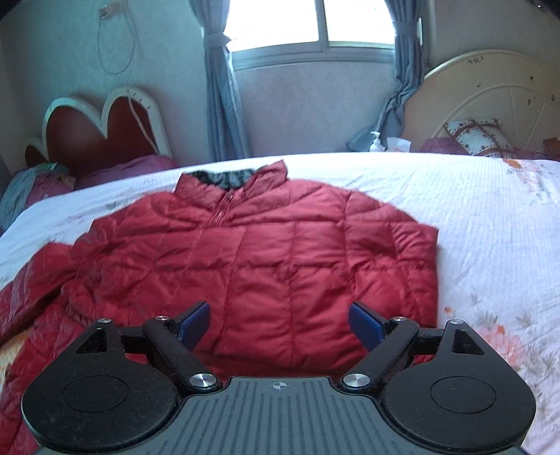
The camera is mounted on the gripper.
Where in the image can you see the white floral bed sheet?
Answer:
490,228
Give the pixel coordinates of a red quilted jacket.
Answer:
266,259
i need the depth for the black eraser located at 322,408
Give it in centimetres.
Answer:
I can't see the black eraser here.
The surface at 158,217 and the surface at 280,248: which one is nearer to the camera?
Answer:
The surface at 280,248 is the nearer one.
